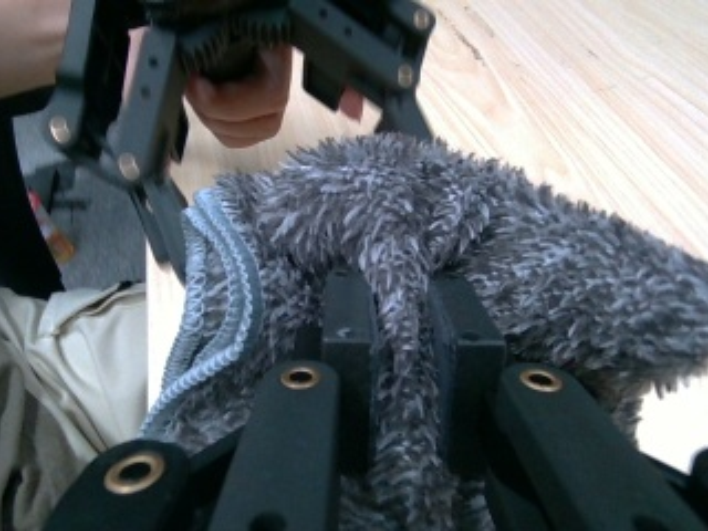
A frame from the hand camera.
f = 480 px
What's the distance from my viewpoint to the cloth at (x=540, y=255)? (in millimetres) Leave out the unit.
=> 95
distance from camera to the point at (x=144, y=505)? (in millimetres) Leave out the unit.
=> 50
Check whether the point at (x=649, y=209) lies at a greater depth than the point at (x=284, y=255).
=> yes
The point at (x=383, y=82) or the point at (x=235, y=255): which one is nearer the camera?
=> point at (x=235, y=255)
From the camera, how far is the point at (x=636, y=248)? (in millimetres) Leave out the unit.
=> 93
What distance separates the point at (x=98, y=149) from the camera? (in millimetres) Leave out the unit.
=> 144
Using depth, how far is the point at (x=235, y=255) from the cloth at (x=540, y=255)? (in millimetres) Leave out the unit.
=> 61
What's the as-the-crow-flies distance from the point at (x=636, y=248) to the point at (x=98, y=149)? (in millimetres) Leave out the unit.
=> 145
